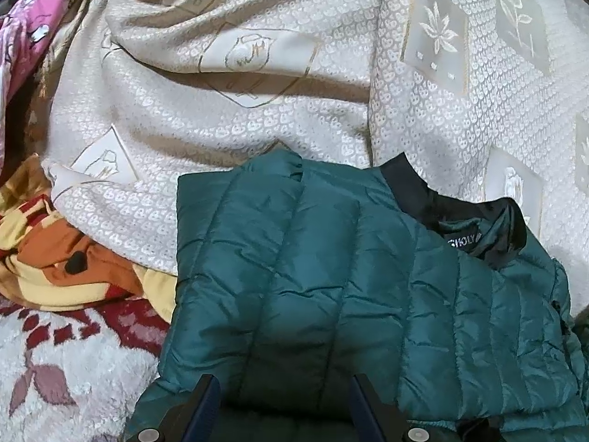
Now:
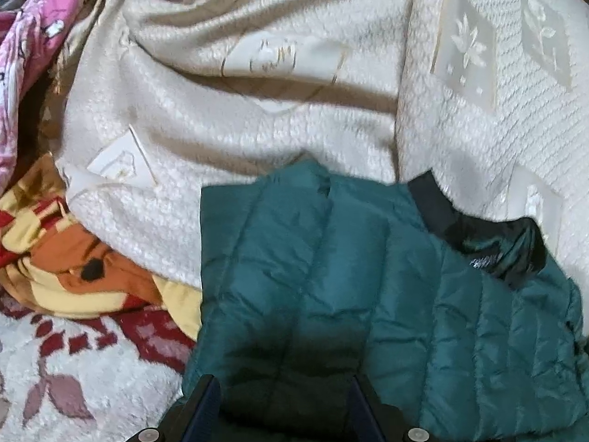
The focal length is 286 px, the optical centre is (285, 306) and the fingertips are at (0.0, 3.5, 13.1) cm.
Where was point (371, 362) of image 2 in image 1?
[344, 336]
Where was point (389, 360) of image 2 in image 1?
[362, 334]
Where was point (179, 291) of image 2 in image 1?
[157, 278]
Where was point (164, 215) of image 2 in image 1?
[144, 208]
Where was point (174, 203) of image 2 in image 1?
[154, 196]
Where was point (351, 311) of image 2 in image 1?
[322, 288]
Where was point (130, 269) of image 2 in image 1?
[112, 260]
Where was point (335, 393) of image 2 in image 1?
[308, 369]
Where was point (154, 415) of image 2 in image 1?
[133, 398]
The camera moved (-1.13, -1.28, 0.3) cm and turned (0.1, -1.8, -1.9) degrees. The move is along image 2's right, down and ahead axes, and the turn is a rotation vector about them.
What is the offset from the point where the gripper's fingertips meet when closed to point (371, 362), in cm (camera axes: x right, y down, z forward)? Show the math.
In image 1: (344, 336)
Lens distortion: too large to triangulate
Depth by eye ~ 15.8 cm
Right of the camera ~ 5.0 cm
Down from the camera ~ 3.2 cm
From the fingertips = (right, down, depth) - fingertips = (5.0, 3.2, 15.8) - (0.0, 3.5, 13.1) = (5.0, -0.3, 2.7) cm
Would the fingertips close on that exact spot? no
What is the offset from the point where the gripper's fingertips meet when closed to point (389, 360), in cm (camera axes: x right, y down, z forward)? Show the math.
In image 1: (362, 334)
Lens distortion: small
Without the rotation = (362, 334) rotated by (-0.1, 1.8, 1.9) degrees = (371, 337)
Shift in y = 337 - 360 = -23 px
Pixels from centre = 337 - 306 = 31 px
Depth = (focal length * move down - pixels from centre * move ahead) / shift = (286 * (-1.28) - 31 * 0.3) / (-23) = (-366.08 - 9.3) / (-23) = -375.38 / (-23) = 16.3 cm
Right of the camera ~ 6.3 cm
Down from the camera ~ 3.2 cm
From the fingertips = (right, down, depth) - fingertips = (6.3, 3.2, 16.3) - (0.0, 3.5, 13.1) = (6.3, -0.3, 3.2) cm
Would the fingertips close on that exact spot? no
